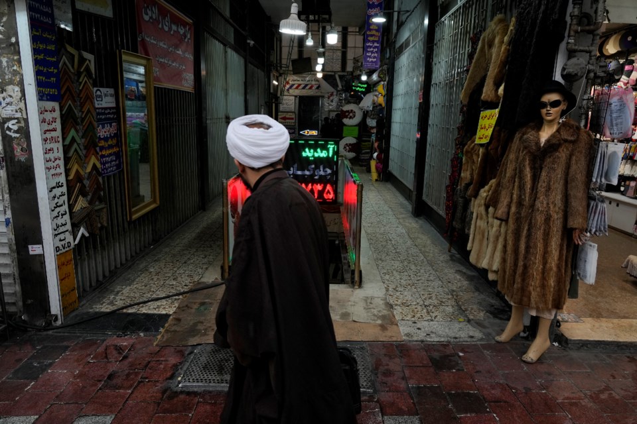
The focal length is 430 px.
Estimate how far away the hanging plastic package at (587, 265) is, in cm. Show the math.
Endpoints: (589, 240), (585, 283)
Actual size ≈ 37.7 cm
Apparent size = √((589 − 585)² + (283 − 240)²) = 43 px
Distance = focal length × actual size / apparent size = 430 × 37.7 / 43 = 377.0 cm
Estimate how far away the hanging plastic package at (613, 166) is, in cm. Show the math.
Endpoints: (617, 142), (608, 184)
Actual size ≈ 35.6 cm
Apparent size = √((617 − 608)² + (184 − 142)²) = 43 px
Distance = focal length × actual size / apparent size = 430 × 35.6 / 43 = 356.0 cm
